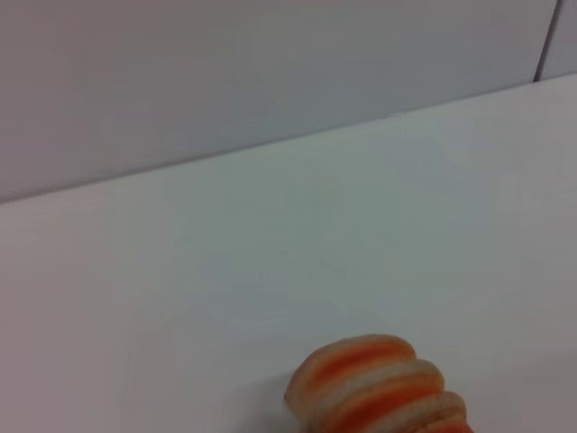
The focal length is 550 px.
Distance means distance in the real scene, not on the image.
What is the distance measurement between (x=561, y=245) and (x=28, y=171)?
0.25 metres

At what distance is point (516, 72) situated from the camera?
0.31 meters

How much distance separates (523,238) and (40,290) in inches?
8.37

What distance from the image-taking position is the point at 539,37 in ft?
0.96

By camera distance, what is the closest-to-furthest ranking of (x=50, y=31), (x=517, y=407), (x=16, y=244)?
(x=517, y=407) < (x=50, y=31) < (x=16, y=244)

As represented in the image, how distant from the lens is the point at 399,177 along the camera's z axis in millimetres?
274

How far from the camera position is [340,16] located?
254 millimetres

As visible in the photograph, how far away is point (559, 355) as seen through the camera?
20.4 cm

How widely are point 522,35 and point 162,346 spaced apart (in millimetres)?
238

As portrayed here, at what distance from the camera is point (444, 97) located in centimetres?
30.7

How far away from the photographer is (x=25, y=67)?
0.762ft

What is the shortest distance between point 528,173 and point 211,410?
0.18 meters

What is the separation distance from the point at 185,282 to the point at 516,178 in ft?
0.54

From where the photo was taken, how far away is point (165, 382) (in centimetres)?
20.9

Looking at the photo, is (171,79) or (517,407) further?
(171,79)

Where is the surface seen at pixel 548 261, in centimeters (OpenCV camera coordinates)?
(11.2, 1.8, 23.3)

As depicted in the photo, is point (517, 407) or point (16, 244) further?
point (16, 244)

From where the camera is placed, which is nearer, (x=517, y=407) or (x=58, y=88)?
(x=517, y=407)

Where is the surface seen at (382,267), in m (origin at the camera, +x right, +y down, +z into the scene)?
(0.043, 0.021, 0.237)

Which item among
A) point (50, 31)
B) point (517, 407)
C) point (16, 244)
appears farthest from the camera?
point (16, 244)

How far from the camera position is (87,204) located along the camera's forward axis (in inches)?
10.91

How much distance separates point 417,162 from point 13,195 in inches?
8.03

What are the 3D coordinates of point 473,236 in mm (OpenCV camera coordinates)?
(85, 8, 244)
